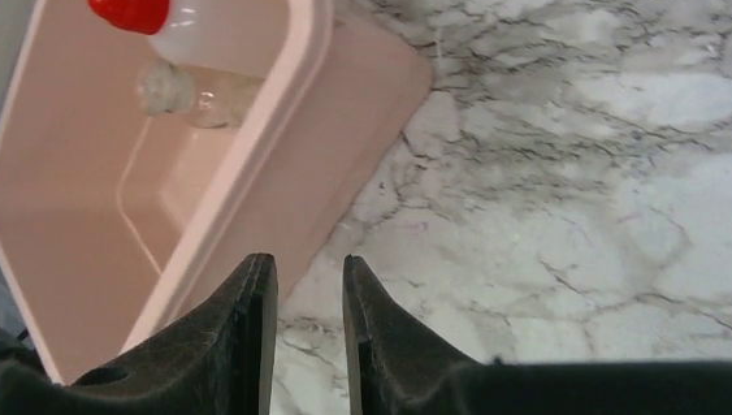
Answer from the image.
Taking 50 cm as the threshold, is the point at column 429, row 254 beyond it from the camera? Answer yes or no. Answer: no
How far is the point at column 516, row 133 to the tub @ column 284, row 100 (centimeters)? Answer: 14.8 cm
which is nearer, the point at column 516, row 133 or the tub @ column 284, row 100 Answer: the tub @ column 284, row 100
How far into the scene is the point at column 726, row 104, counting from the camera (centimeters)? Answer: 25.7 cm
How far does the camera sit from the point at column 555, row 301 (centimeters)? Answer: 30.3 cm
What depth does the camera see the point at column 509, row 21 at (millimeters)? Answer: 312 mm
